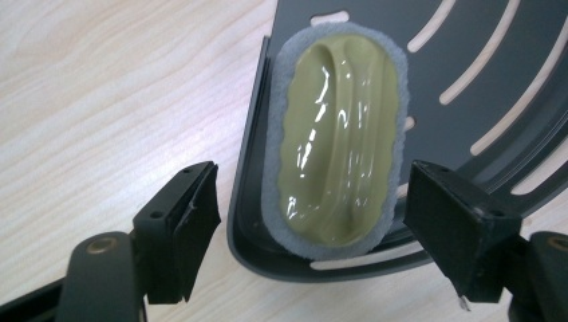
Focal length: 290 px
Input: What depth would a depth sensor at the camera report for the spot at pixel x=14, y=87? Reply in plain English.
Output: Along the camera's viewing axis, the spot at pixel x=14, y=87 is 17.9 cm out.
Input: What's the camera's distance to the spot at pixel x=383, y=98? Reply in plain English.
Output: Relative to the camera, the spot at pixel x=383, y=98 sits at a depth of 15.1 cm.
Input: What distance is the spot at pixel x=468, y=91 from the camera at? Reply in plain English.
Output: The depth at the spot at pixel x=468, y=91 is 19.3 cm.
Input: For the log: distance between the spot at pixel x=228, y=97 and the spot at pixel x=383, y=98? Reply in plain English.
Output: The distance separating the spot at pixel x=228, y=97 and the spot at pixel x=383, y=98 is roughly 9.4 cm.
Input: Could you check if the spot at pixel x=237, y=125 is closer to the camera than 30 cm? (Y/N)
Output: Y
